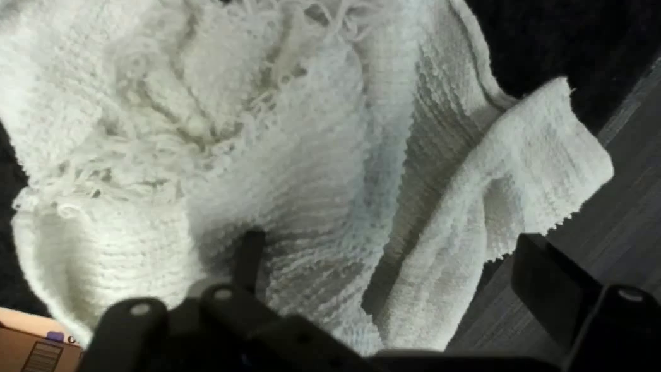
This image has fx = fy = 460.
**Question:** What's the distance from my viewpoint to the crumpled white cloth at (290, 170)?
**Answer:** Looking through the camera, the crumpled white cloth at (290, 170) is about 6.1 in away.

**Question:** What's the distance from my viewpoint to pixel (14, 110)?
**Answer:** Looking through the camera, pixel (14, 110) is about 6.4 in away.

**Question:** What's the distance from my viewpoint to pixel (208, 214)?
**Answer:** Looking through the camera, pixel (208, 214) is about 6.1 in away.

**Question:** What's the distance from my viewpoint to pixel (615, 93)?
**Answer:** Looking through the camera, pixel (615, 93) is about 8.5 in away.

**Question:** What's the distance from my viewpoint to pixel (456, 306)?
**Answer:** Looking through the camera, pixel (456, 306) is about 8.7 in away.

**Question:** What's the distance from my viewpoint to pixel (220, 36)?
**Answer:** Looking through the camera, pixel (220, 36) is about 6.1 in away.

